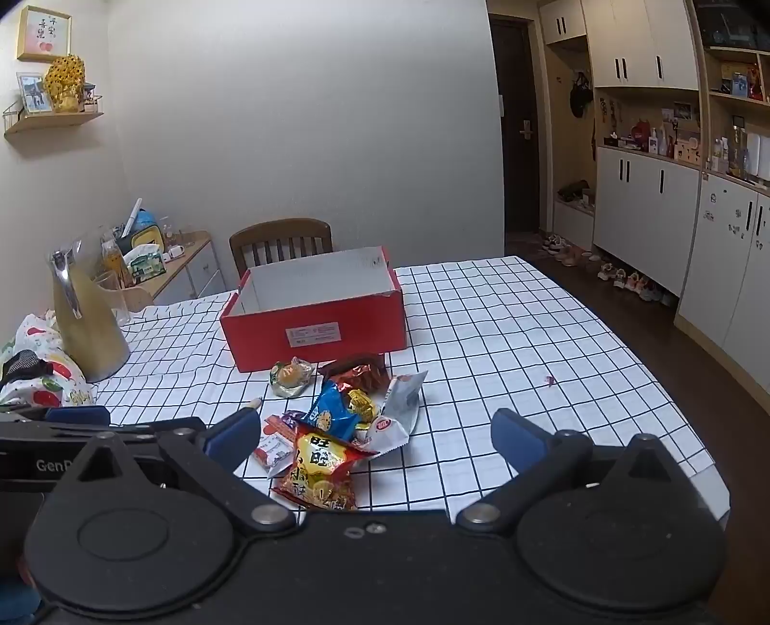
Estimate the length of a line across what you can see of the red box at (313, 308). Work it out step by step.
Physical size: about 27.4 cm
Opposite edges: (221, 322), (402, 296)
Size in the image = sqrt((402 - 221)^2 + (322 - 296)^2) = 183 px
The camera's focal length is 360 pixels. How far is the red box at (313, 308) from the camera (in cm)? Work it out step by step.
Distance from the camera = focal length * physical size / size in the image = 360 * 27.4 / 183 = 53.9 cm
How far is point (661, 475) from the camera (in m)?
0.060
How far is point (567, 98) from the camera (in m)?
2.330
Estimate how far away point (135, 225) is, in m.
1.129
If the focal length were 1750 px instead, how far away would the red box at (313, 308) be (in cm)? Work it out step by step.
Distance from the camera = focal length * physical size / size in the image = 1750 * 27.4 / 183 = 262.0 cm
